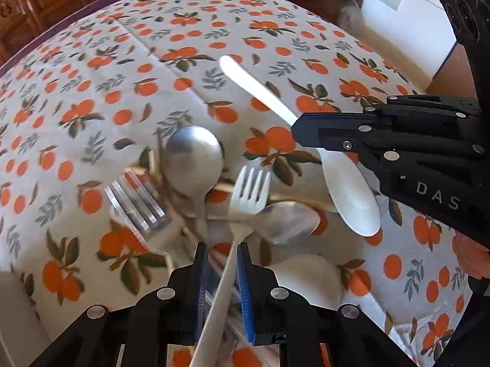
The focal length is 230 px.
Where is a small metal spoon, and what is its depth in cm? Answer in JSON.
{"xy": [193, 156], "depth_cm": 16.4}
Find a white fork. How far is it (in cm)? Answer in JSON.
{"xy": [249, 198], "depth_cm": 16.2}
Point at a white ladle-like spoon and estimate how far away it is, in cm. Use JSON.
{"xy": [351, 195], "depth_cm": 13.3}
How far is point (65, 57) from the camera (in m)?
0.27
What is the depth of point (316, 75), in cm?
22.3
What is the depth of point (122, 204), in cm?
15.1
